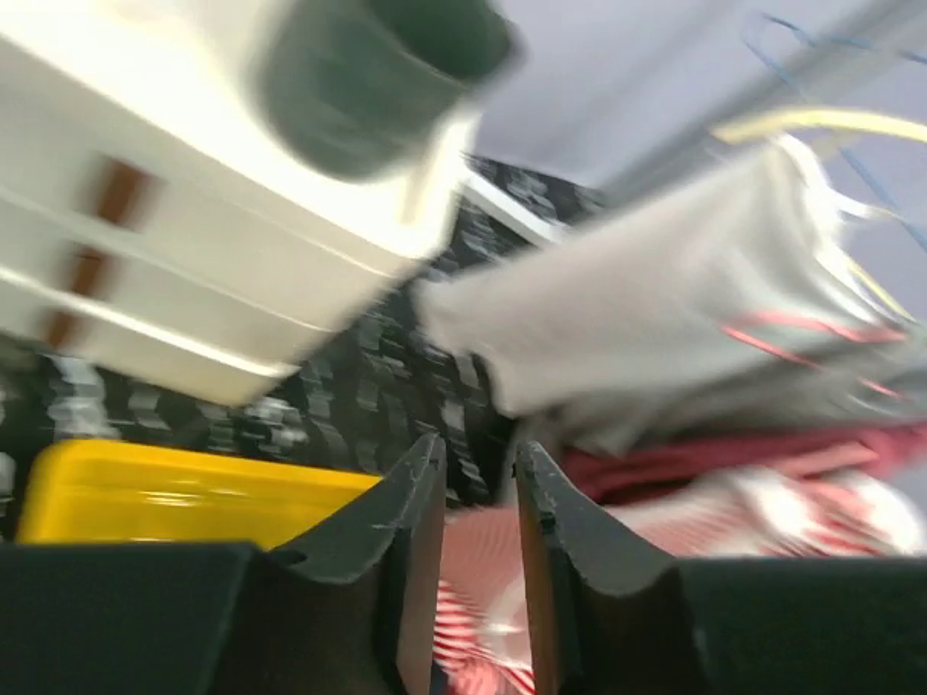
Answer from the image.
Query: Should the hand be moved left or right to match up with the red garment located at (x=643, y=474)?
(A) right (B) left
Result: A
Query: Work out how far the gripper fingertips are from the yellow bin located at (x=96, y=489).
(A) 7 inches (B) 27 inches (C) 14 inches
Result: C
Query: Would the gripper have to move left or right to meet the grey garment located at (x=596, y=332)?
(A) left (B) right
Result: B
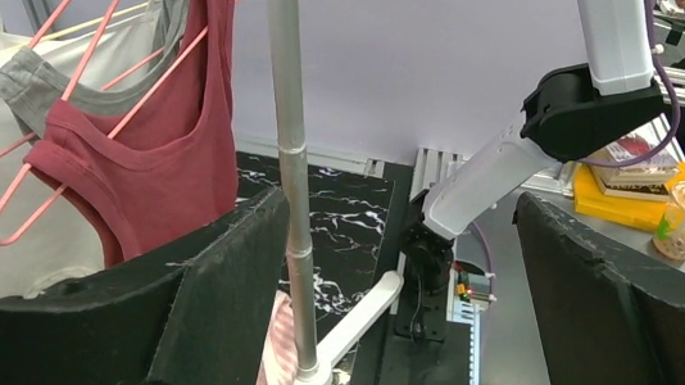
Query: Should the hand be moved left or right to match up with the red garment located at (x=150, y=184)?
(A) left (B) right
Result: A
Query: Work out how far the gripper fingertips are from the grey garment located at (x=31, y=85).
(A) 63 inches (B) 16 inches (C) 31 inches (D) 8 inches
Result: B
